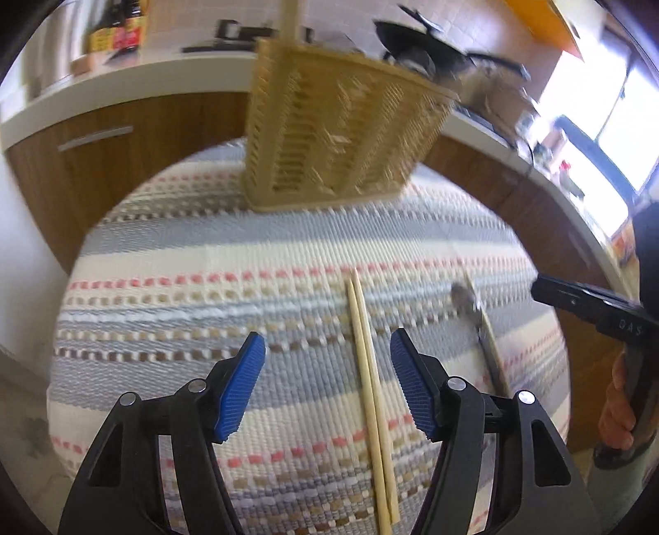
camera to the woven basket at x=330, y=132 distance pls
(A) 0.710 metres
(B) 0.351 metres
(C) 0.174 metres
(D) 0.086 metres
C
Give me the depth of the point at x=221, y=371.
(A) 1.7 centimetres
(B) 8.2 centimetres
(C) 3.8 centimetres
B
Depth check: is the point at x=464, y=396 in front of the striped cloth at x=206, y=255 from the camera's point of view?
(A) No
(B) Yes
B
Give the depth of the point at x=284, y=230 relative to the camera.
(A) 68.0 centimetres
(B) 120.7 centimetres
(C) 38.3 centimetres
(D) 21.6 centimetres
D
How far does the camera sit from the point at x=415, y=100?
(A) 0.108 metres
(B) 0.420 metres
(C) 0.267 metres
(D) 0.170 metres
D
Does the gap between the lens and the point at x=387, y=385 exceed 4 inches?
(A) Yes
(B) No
A
